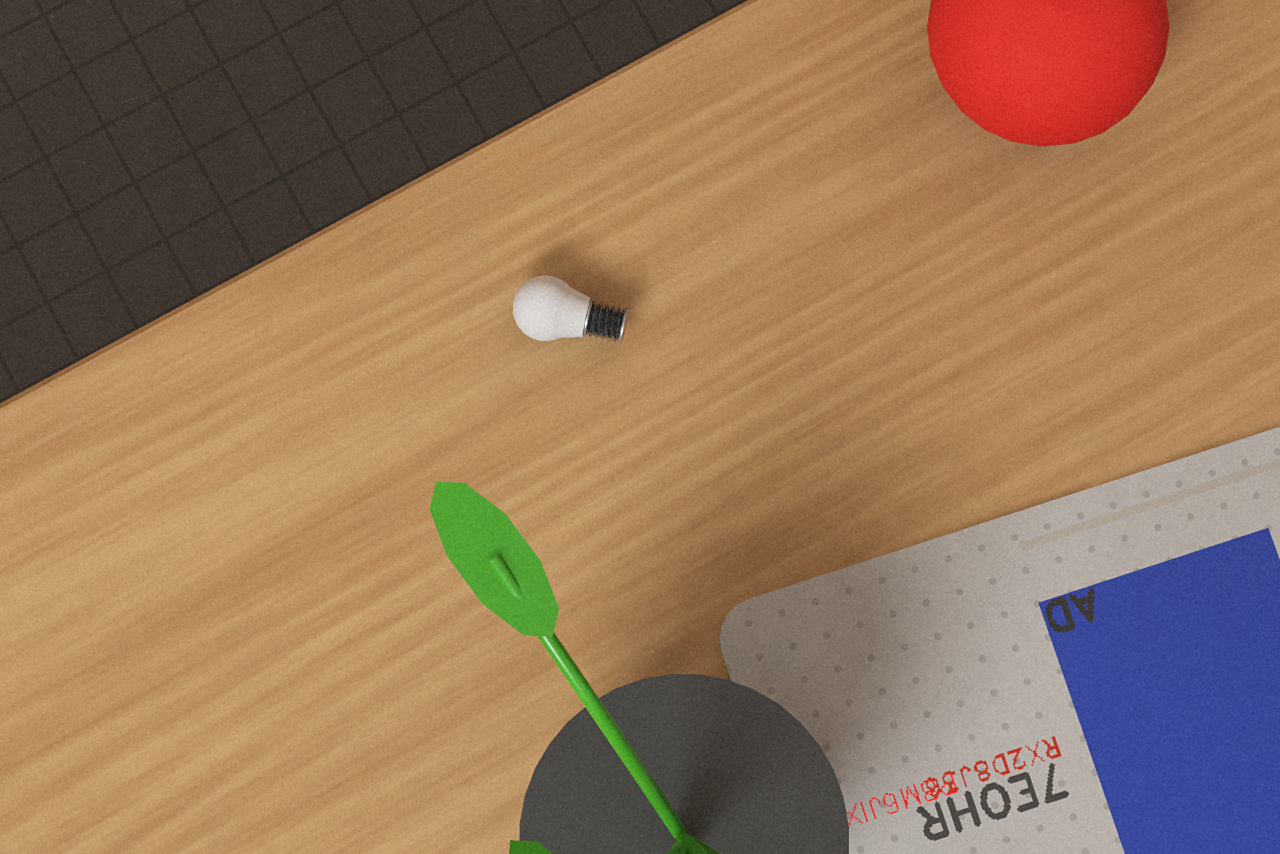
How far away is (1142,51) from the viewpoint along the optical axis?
2.471 feet

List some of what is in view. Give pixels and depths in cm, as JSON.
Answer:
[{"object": "bulb", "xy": [564, 312], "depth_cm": 78.0}]

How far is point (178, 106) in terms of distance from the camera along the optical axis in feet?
5.367

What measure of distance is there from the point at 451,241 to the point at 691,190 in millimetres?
76

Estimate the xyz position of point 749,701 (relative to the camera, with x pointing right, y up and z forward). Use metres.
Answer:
(0.029, -0.074, 0.701)

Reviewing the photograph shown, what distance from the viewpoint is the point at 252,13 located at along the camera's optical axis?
164.4cm

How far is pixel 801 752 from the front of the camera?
2.293ft

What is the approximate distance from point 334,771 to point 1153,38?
32.3 centimetres

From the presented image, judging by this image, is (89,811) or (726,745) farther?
(89,811)

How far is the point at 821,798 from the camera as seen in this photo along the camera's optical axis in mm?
697

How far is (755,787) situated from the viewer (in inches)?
27.47

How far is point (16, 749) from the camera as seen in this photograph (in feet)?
2.555

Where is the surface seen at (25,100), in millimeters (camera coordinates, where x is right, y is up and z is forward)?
(-386, 205, 1636)

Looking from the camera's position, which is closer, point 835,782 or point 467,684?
point 835,782

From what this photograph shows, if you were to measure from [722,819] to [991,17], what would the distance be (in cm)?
24.2

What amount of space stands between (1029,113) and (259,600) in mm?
271

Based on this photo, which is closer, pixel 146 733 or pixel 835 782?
pixel 835 782

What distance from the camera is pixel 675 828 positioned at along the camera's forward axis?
0.679 meters
